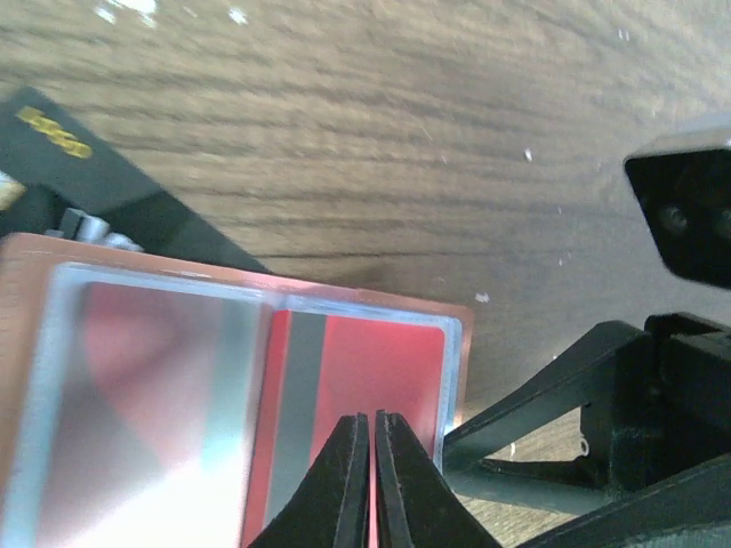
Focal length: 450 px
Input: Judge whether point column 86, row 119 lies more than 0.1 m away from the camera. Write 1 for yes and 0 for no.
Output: 1
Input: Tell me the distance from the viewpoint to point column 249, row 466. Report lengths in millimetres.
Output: 135 mm
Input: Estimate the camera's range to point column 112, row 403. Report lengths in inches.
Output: 4.5 in
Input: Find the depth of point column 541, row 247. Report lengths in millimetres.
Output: 226 mm
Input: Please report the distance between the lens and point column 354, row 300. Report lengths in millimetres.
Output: 163 mm
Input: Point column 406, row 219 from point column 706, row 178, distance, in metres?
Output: 0.098 m
